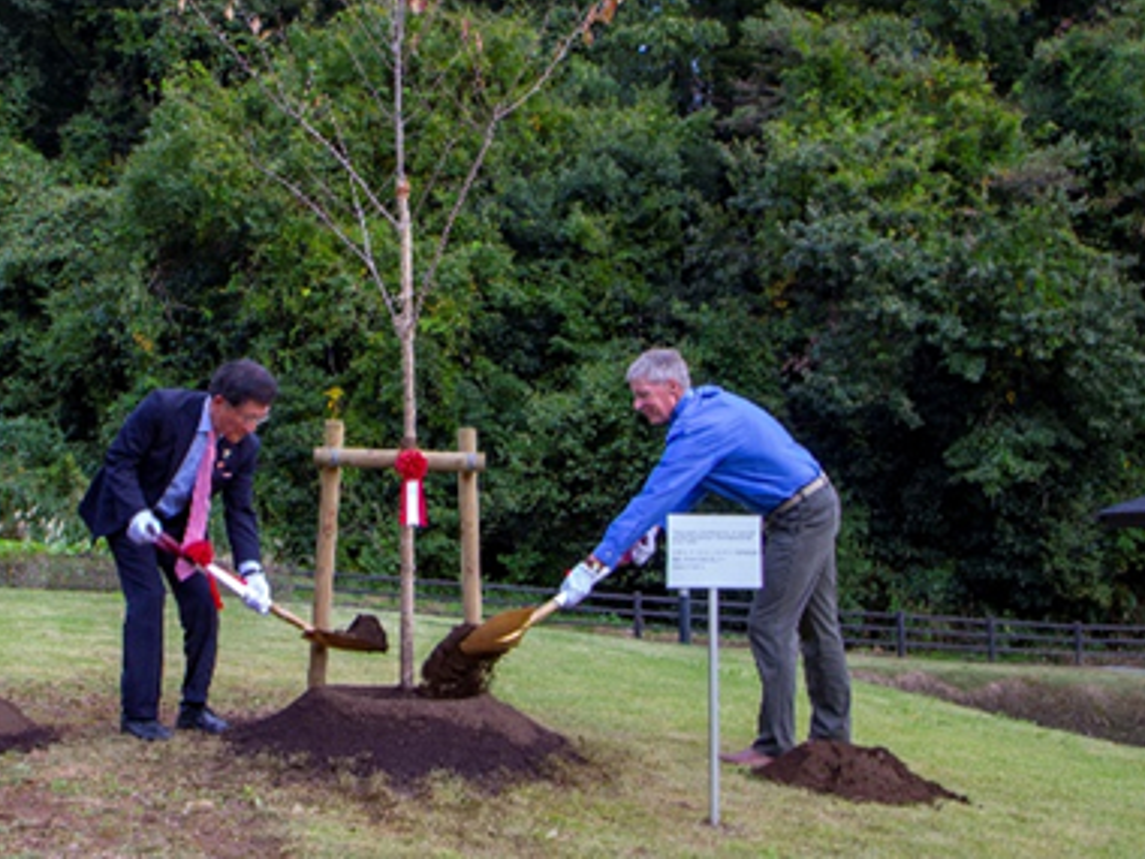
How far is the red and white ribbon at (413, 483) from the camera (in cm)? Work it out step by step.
Endpoints: (410, 447), (410, 527)
Real span ≈ 35.5 cm
Span in the image = 527 − 447 = 80 px
Focal length ≈ 1440 px
Distance from the camera = focal length × real span / span in the image = 1440 × 35.5 / 80 = 639.0 cm
